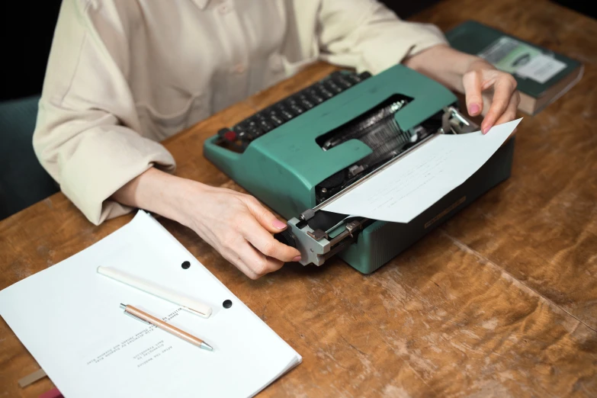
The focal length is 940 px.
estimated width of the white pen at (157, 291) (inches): 0.5
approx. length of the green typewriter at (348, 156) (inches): 13.7
